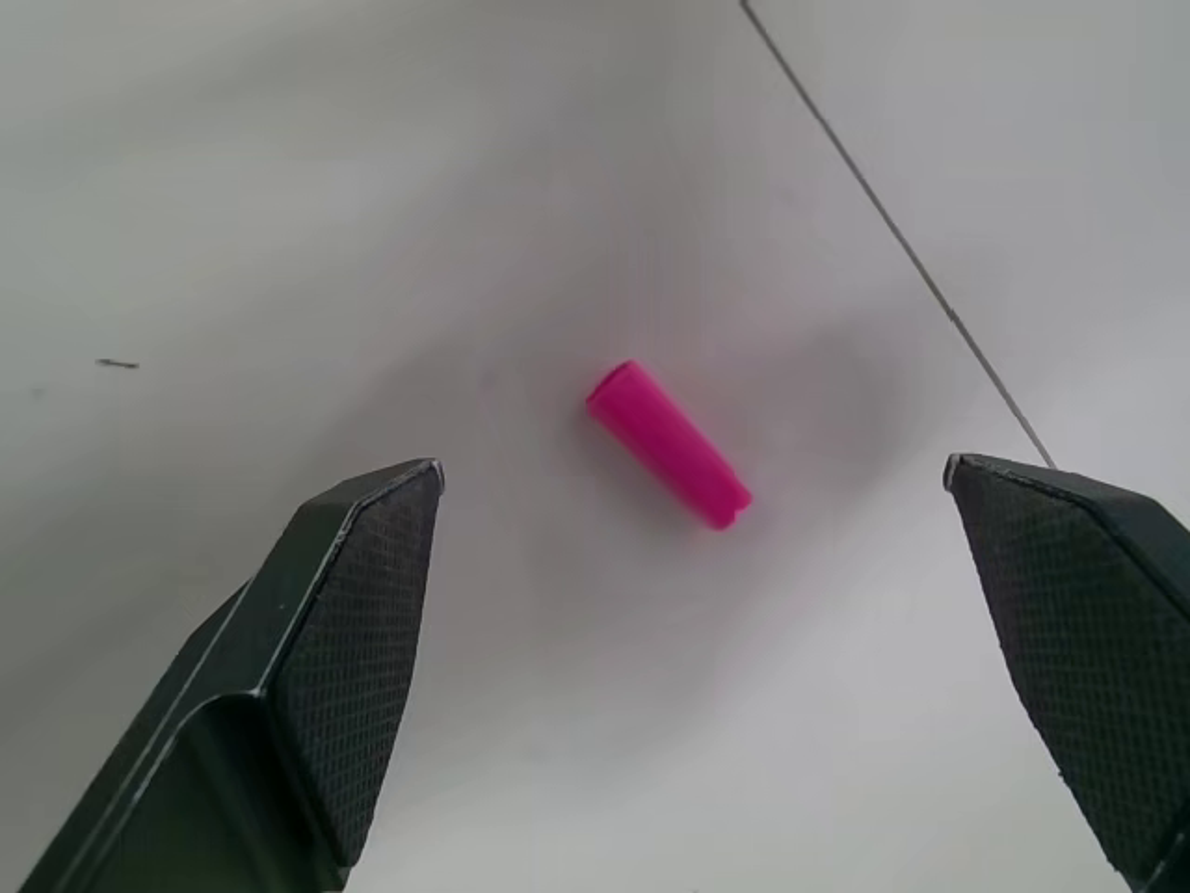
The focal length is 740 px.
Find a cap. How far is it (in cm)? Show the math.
Location: (670, 443)
Opposite edges: (603, 378), (740, 514)
Size in the image = sqrt((740 - 603)^2 + (514 - 378)^2) = 193 px
Real size ≈ 3.5 cm
Depth = focal length * real size / size in the image = 740 * 3.5 / 193 = 13.4 cm
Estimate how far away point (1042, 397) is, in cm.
16.6
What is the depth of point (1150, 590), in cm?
6.4
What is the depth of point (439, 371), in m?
0.131
